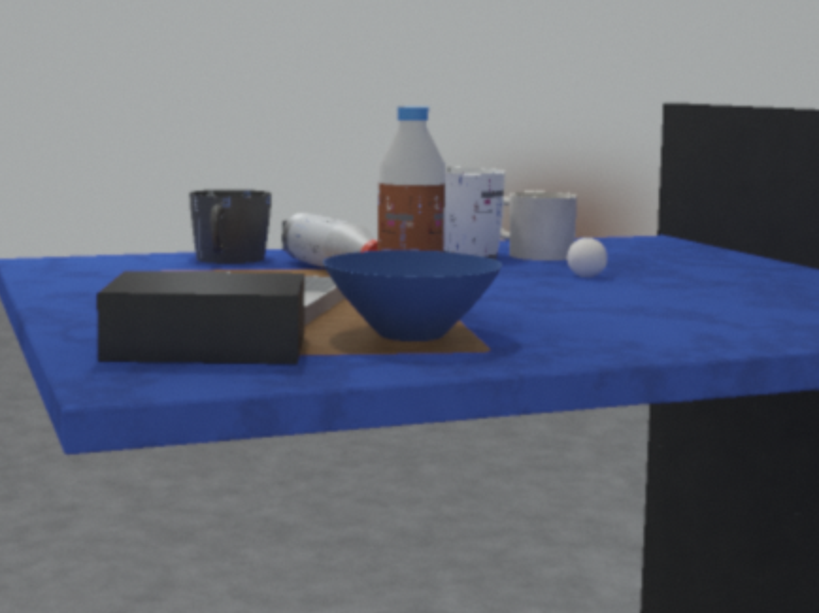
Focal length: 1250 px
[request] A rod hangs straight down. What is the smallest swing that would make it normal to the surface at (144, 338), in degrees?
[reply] 90
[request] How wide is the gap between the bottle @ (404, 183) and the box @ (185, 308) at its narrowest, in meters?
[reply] 0.200
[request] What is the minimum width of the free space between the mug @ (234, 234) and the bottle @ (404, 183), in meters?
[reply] 0.202
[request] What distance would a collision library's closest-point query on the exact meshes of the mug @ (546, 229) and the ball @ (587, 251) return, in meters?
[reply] 0.100
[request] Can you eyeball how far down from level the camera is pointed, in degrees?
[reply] 11
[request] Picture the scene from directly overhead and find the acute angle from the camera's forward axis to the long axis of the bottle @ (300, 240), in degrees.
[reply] 33
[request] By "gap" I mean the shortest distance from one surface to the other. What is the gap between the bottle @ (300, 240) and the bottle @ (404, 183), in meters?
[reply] 0.029
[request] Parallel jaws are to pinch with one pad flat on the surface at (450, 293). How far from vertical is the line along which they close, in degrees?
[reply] 56
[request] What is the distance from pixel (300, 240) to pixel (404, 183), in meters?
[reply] 0.218
